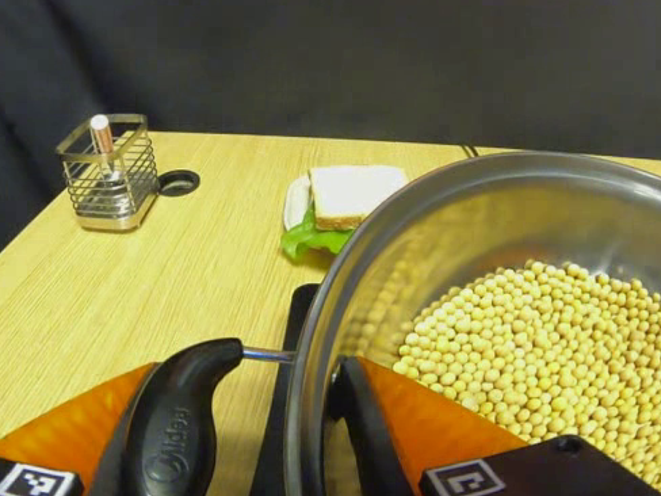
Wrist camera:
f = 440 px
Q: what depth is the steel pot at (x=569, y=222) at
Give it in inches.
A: 8.5
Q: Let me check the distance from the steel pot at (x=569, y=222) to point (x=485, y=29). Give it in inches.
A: 15.8
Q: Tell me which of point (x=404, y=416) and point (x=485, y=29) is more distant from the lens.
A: point (x=485, y=29)
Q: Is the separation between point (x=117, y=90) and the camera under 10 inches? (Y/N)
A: N
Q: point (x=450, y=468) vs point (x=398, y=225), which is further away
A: point (x=398, y=225)
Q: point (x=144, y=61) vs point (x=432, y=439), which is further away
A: point (x=144, y=61)
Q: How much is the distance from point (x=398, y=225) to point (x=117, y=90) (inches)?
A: 23.1
